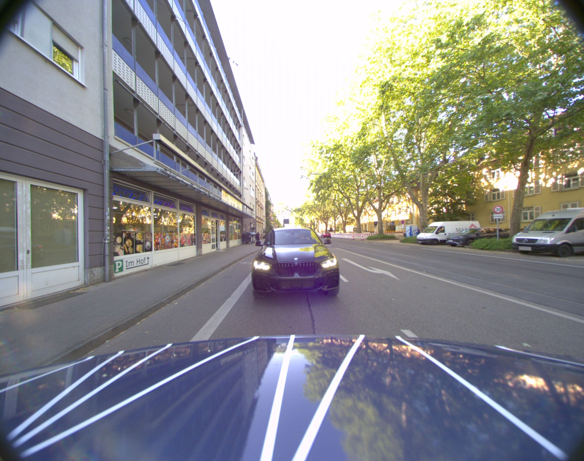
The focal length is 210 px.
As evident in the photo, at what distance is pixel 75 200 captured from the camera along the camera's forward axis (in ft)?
16.5

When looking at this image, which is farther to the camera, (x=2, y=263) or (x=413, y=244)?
(x=413, y=244)

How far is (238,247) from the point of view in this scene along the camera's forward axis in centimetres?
1987

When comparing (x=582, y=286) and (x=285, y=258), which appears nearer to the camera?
(x=285, y=258)

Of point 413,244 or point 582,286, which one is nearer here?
point 582,286

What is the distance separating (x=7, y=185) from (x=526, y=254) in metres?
21.4

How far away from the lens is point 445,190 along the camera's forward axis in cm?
2884

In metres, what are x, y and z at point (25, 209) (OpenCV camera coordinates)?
(-5.30, -0.46, 4.05)

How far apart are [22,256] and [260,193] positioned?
4130 cm

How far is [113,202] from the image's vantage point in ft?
20.2

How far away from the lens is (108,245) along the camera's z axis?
5791 mm

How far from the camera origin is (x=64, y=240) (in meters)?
4.79

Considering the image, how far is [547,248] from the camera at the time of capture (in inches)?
428

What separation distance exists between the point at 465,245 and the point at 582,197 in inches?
536

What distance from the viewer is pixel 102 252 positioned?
18.1 ft

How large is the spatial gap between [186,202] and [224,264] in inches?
150

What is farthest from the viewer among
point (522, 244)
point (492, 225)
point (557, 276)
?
point (492, 225)

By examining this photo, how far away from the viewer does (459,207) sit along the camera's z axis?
107ft

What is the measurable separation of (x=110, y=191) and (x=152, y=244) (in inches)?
101

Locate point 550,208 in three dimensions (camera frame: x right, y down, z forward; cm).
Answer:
(2702, -253, 2153)

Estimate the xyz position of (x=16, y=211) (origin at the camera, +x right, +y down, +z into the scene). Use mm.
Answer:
(-5254, -407, 3896)

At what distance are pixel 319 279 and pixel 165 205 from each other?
9462mm

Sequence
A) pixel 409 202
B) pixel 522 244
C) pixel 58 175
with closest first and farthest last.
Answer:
pixel 58 175, pixel 522 244, pixel 409 202
